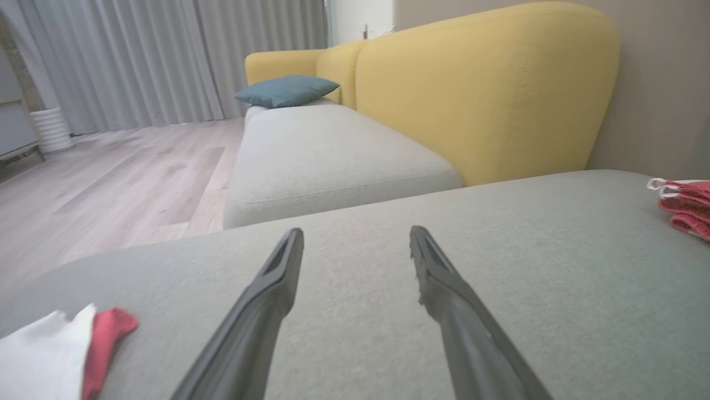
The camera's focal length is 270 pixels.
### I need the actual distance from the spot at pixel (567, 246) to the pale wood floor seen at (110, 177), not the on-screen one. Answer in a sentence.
The actual distance between the spot at pixel (567, 246) and the pale wood floor seen at (110, 177) is close to 228.5 cm.

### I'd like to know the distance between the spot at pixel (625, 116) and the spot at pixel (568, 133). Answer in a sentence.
Between the spot at pixel (625, 116) and the spot at pixel (568, 133), the distance is 14.9 cm.

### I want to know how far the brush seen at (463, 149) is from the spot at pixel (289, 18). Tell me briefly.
I can't spot any brush.

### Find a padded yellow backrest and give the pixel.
(487, 89)

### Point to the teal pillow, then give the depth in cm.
(287, 90), 153.2 cm

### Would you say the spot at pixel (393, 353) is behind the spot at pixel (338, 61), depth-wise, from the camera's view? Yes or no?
no

